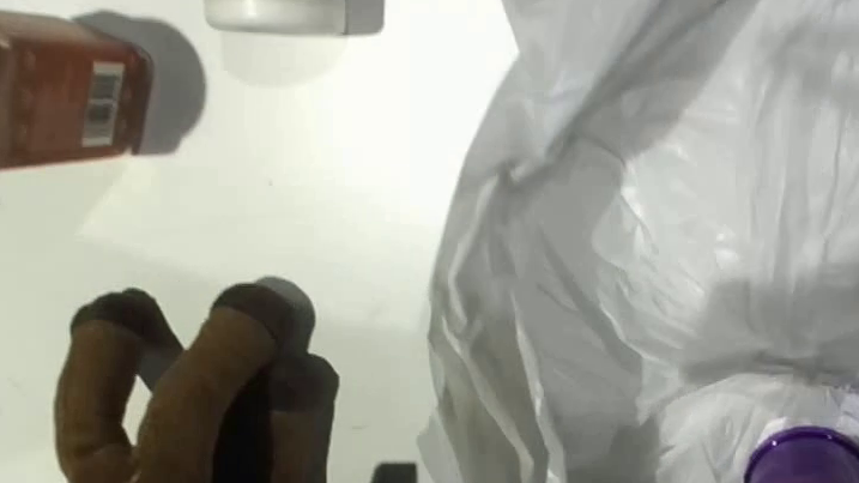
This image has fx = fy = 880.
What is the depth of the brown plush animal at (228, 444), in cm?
32.6
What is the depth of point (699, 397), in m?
0.303
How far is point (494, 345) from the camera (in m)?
0.249
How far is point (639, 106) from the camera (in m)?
0.294
